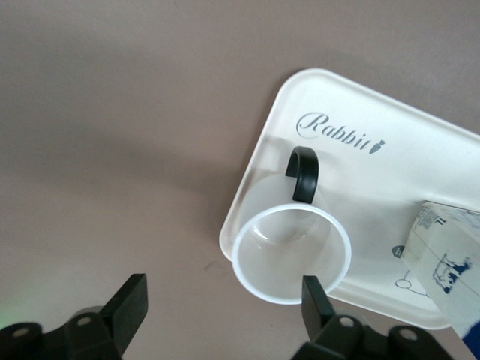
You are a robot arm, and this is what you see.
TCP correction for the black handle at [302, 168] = 5.6 centimetres right / 6.8 centimetres up
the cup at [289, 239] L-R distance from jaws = 6.1 centimetres right
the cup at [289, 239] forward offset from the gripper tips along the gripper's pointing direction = 15.5 centimetres
